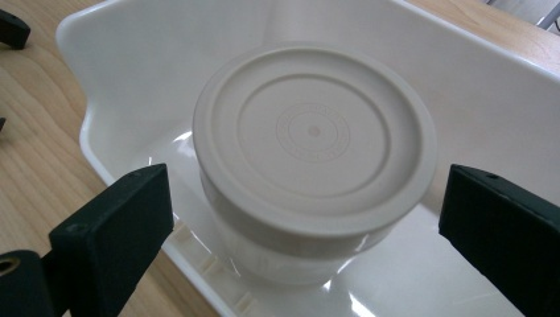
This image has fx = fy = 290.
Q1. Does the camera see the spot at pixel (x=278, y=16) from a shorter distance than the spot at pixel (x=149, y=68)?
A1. no

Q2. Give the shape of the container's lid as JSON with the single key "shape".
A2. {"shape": "round"}

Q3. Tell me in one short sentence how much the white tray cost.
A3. The photo doesn't show what the tray cost, so I can't tell.

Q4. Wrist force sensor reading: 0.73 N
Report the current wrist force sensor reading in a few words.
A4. 0.73 N

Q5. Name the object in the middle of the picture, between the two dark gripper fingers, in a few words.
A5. a lidded round container

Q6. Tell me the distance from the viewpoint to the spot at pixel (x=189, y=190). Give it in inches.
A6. 6.8 in

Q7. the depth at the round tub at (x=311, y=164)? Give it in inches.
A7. 3.5 in

